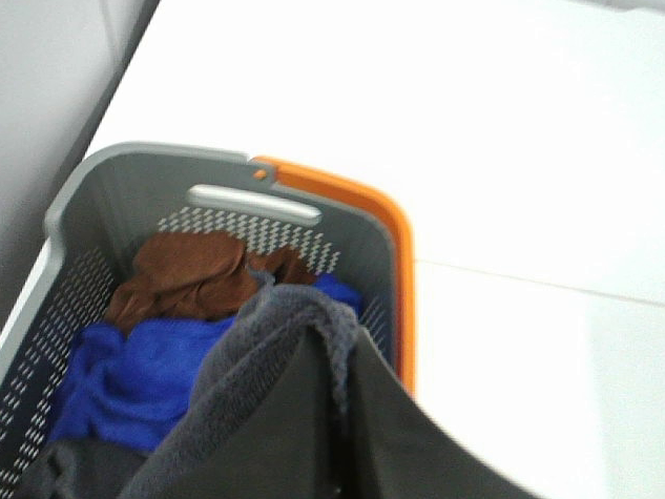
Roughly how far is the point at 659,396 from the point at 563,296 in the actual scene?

143 millimetres

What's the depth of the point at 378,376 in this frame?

94 millimetres

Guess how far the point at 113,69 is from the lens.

690 millimetres

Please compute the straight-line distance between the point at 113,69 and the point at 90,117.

82 millimetres

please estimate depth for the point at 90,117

655 millimetres

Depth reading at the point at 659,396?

591 millimetres

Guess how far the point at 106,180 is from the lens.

399 millimetres

